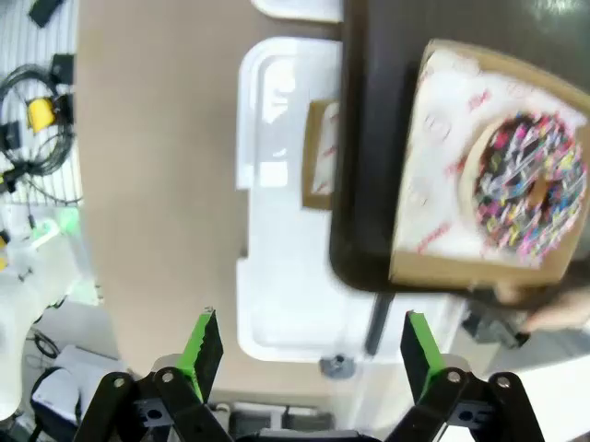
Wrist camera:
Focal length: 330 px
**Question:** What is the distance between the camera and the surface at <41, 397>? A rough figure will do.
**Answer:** Its depth is about 1307 millimeters.

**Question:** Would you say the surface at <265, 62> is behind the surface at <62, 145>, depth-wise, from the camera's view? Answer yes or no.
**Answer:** no

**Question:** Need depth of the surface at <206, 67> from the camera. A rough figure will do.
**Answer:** The camera is 359 millimeters from the surface at <206, 67>.

